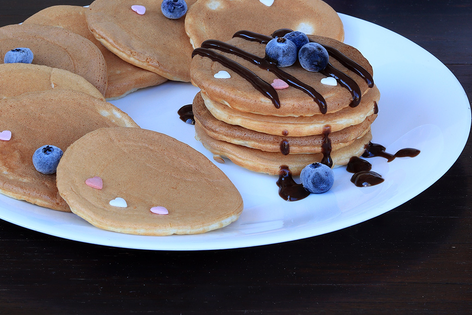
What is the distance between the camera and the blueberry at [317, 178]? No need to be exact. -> roughly 40 cm
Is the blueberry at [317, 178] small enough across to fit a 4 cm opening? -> yes
